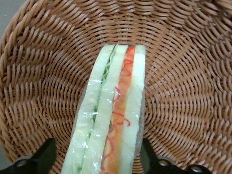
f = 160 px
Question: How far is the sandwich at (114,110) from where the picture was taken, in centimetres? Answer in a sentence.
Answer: It's roughly 12.9 centimetres from the lens.

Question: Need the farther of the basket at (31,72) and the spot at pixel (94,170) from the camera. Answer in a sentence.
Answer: The basket at (31,72), it's more distant.

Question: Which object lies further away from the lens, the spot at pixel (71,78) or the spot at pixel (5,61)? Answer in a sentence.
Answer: The spot at pixel (71,78) is further.

